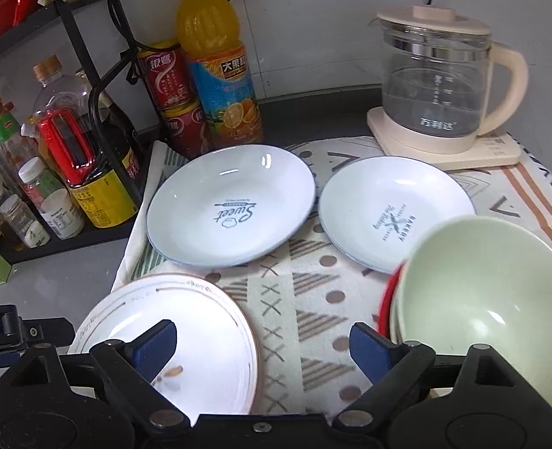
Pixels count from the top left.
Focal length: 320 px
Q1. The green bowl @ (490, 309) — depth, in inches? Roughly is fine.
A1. 8

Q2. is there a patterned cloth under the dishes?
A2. Yes, the dishes are on a patterned cloth.

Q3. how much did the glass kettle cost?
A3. Can't tell the kettle's price from a photo.

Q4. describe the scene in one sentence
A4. A black gripper is over a counter with white dishes, stacked bowls, a glass kettle, drinks and a rack of bottles and jars.

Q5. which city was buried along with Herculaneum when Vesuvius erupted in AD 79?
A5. Pompeii

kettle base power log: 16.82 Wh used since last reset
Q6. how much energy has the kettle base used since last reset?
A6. 16.82 Wh

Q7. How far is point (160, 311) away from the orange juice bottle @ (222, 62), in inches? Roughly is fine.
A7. 12

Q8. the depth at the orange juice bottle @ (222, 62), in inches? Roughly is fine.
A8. 14

